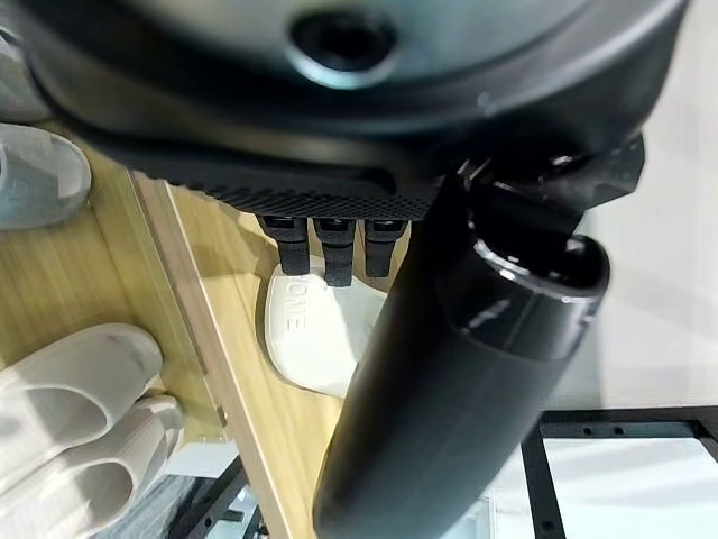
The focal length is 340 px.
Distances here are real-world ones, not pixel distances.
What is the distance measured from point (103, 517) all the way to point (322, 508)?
0.30 meters

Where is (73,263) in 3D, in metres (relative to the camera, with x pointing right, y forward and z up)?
(-0.301, 0.341, 0.019)

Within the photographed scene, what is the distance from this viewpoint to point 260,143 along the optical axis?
2.26 inches

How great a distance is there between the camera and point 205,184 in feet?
0.23

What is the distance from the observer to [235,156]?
0.191 feet

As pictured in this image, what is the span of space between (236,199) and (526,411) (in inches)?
3.07

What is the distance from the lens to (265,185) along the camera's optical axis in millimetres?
73

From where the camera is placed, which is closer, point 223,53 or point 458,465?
point 223,53

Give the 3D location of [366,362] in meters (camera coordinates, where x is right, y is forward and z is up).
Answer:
(-0.002, 0.083, -0.019)

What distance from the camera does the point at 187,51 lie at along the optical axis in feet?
0.15

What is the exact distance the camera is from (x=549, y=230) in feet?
0.20

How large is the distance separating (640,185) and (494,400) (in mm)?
408

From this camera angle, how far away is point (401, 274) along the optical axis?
0.236 ft

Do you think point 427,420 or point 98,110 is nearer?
point 98,110

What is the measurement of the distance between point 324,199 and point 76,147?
0.36 meters

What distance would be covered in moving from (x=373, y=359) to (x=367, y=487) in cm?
3.1

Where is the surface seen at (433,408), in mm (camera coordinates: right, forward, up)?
(12, 71, -26)

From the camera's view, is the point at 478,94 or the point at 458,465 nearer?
the point at 478,94

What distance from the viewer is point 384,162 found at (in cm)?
6.4

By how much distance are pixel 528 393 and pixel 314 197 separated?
6.1 centimetres

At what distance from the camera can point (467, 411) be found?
0.07 meters
